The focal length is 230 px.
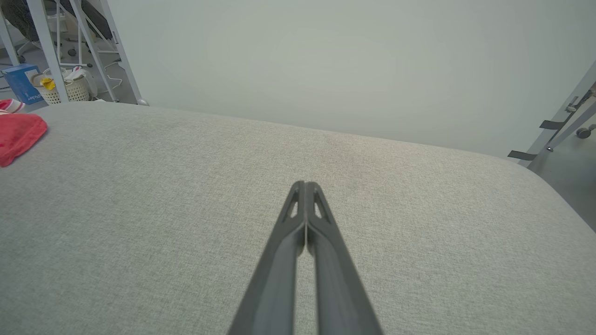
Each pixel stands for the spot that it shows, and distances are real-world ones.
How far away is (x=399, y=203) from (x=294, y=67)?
1.350 feet

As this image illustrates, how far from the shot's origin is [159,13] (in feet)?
1.81

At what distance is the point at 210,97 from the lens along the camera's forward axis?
663mm

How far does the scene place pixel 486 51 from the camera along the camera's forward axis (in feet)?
1.44

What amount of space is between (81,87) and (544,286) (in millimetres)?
1724

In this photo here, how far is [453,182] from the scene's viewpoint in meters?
0.33

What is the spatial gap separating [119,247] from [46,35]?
1.13 meters

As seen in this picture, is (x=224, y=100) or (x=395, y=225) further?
(x=224, y=100)

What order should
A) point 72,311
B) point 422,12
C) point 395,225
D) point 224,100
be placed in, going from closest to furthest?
point 72,311 < point 395,225 < point 422,12 < point 224,100

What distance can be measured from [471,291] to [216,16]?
25.97 inches

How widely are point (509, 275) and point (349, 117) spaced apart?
0.45 m

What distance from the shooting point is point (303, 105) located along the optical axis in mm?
603

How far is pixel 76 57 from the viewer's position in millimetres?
1857

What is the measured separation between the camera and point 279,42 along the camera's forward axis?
52.4 centimetres

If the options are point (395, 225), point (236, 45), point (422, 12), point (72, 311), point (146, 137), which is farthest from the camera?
point (236, 45)

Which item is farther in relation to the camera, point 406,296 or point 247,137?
point 247,137

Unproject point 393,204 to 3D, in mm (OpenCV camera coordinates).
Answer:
(117, 46, 278)

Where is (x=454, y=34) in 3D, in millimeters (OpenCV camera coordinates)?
(306, -257, 435)

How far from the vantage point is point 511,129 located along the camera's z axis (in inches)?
20.28

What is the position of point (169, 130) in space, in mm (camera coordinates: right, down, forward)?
(-212, -60, 378)

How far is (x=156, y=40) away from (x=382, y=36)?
1.874 ft

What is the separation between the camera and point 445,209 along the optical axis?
280 millimetres

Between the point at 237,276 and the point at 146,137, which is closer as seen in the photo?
the point at 237,276
